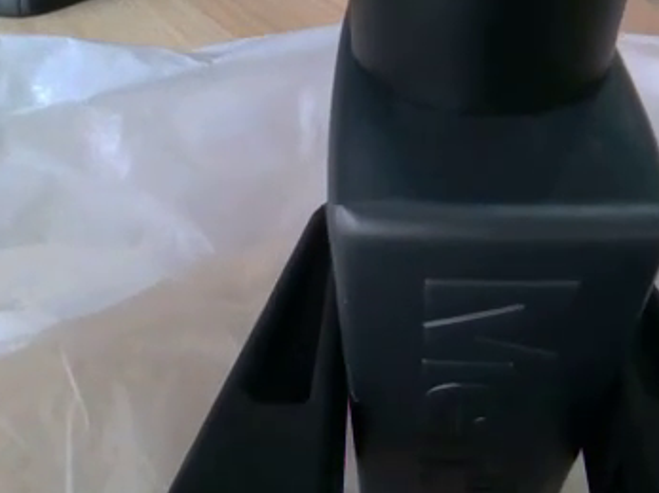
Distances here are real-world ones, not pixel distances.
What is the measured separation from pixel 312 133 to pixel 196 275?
2.71 inches

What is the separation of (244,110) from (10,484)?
13.7cm

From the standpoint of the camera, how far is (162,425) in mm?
162

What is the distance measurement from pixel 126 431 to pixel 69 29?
22.2cm

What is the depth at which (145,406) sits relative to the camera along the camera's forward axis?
166 mm

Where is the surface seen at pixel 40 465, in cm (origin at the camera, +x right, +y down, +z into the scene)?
(-6.8, 5.3, 15.9)

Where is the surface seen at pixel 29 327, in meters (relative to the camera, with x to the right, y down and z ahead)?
(-0.084, 0.023, 0.187)

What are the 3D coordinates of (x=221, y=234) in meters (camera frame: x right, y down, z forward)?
(-0.034, -0.004, 0.204)

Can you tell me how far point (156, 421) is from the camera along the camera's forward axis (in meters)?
0.163

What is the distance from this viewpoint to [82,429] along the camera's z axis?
0.164 metres

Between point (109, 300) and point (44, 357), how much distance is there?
22 millimetres

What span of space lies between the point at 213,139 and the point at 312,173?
0.125ft

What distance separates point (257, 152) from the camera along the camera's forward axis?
223 mm

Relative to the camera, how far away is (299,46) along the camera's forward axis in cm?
25.0

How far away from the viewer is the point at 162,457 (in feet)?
0.512

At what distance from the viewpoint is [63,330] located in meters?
0.185

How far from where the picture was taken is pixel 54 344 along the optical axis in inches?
7.17

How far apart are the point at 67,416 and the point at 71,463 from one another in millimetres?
14
